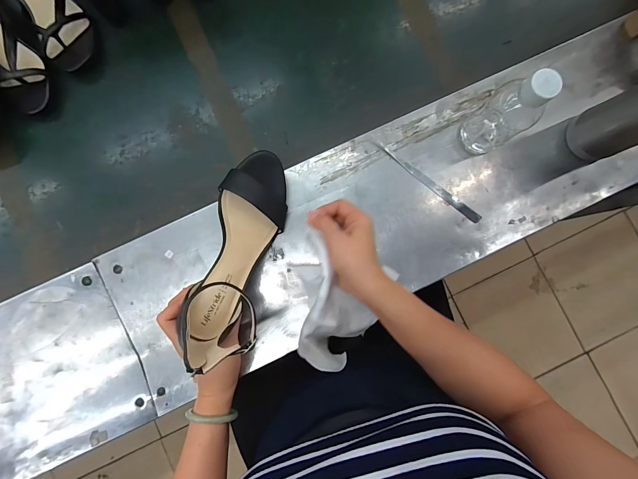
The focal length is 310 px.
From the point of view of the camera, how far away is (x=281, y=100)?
18.85 inches

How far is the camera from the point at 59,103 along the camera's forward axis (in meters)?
0.472

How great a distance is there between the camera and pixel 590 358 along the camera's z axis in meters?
1.143

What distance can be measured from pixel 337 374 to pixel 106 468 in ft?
4.062

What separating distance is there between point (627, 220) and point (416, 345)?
1331 mm

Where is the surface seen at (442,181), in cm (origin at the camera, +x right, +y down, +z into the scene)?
(17.2, -8.1, 43.6)

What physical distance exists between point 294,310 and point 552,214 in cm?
38.5

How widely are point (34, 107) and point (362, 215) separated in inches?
20.25

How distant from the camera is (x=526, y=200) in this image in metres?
0.438

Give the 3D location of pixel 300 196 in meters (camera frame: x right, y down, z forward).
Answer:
(-0.026, -0.060, 0.434)

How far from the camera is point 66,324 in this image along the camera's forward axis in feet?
1.380

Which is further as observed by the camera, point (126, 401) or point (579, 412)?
point (579, 412)

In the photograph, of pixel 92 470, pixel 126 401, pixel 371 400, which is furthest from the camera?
pixel 92 470

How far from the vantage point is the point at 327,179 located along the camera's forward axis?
434mm

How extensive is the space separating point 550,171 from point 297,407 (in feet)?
1.548

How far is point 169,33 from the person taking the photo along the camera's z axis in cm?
49.2

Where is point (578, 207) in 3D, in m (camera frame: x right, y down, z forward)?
(0.360, -0.045, 0.432)

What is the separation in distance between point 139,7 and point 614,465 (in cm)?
78.6

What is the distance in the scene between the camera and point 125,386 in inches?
16.50

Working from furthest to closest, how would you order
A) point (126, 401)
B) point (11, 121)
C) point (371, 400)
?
1. point (11, 121)
2. point (126, 401)
3. point (371, 400)

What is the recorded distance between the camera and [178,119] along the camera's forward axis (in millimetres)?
473

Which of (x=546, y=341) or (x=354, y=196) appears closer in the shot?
(x=354, y=196)
